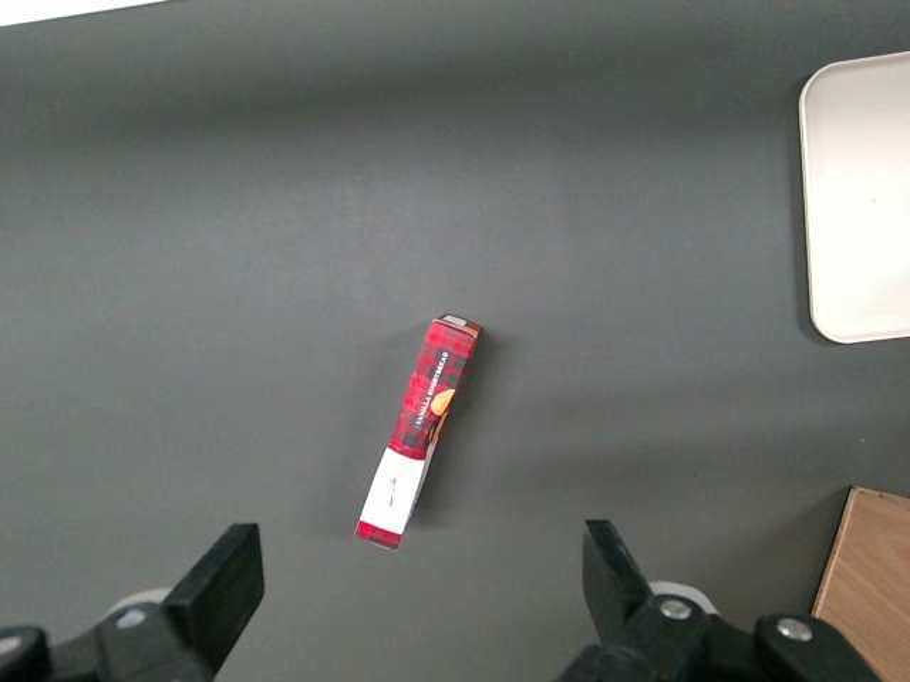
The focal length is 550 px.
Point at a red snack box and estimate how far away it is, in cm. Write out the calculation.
Location: (450, 341)
Edges: (373, 541), (459, 318)
Apparent size = sqrt((459 - 373)^2 + (541 - 318)^2) = 239 px
Physical size: about 22.2 cm
Depth = focal length * physical size / apparent size = 550 * 22.2 / 239 = 51.1 cm
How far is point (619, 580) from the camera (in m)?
0.111
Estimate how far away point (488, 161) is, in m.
0.539
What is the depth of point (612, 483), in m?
0.569
